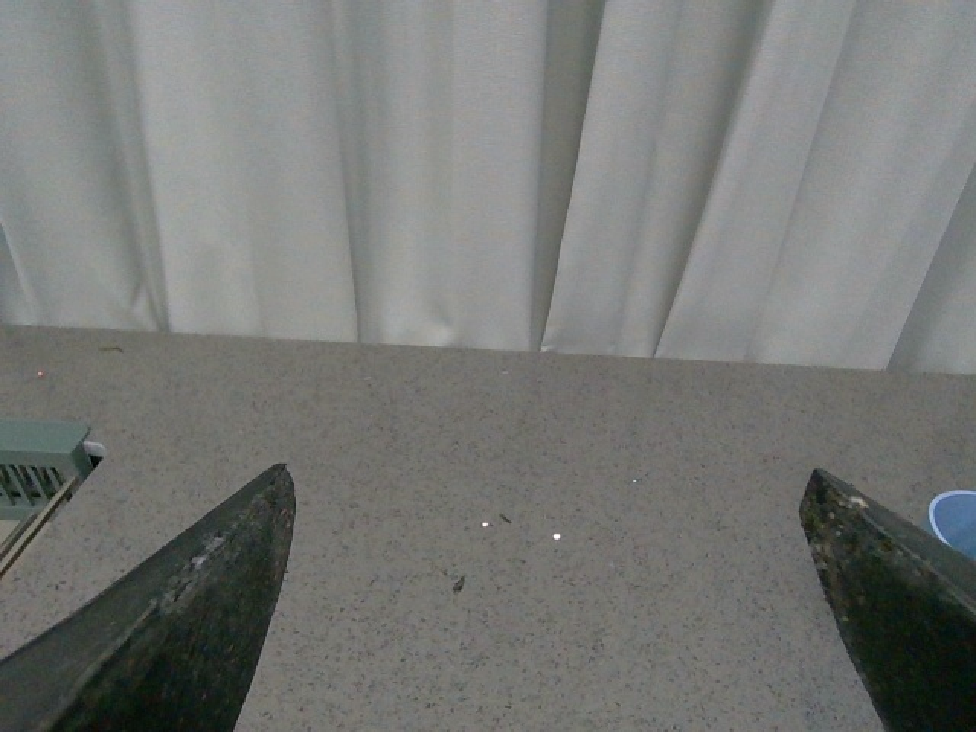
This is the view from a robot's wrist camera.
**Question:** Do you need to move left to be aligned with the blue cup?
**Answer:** No.

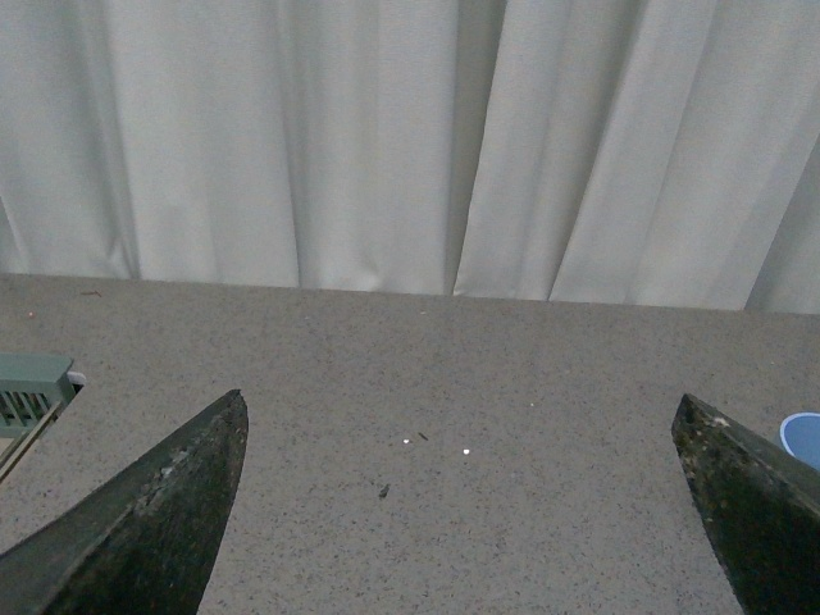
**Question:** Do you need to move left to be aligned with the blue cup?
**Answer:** No.

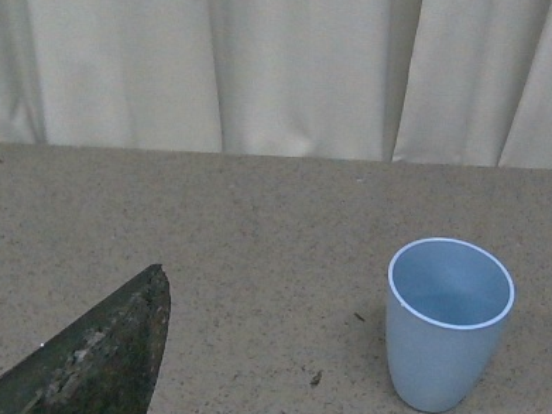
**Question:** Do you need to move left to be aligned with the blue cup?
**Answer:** No.

